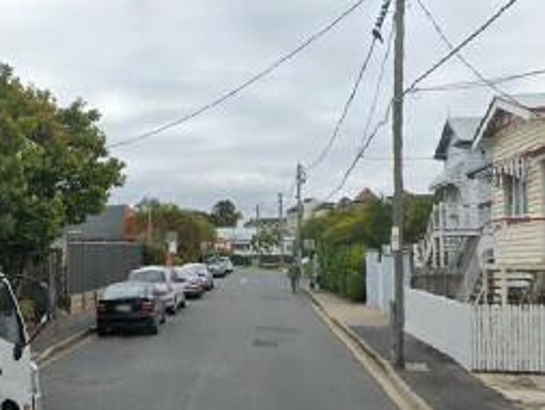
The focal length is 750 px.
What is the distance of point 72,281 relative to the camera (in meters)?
27.0

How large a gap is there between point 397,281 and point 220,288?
33.8 m

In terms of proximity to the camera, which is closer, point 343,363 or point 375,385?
point 375,385

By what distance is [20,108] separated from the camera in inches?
632

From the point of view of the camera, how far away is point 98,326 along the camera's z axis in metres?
20.1

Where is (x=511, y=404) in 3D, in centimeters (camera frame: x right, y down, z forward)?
(331, 285, 1122)

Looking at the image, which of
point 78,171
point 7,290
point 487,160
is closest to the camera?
point 7,290

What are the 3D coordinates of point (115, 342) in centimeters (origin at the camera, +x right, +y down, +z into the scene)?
(-403, 351, 1859)

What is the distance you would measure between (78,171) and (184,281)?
607 inches

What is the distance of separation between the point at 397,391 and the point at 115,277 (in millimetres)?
22945

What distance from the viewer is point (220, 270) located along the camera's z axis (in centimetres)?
6889

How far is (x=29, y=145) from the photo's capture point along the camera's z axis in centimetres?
1534

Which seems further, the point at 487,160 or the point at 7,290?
the point at 487,160

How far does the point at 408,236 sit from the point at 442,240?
1644cm

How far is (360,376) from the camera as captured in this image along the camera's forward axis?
14.1 m

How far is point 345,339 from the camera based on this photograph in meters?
20.4

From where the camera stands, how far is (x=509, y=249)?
19.9 m

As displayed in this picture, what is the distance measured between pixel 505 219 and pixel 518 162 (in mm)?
1391

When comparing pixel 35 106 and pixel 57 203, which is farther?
pixel 35 106

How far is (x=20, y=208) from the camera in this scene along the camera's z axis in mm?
14724

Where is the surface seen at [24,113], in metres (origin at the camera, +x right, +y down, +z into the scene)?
(-6.06, -2.26, 17.64)

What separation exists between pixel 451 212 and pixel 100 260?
16.1m

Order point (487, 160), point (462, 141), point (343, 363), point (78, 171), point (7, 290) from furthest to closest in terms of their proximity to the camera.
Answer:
point (462, 141) → point (487, 160) → point (78, 171) → point (343, 363) → point (7, 290)
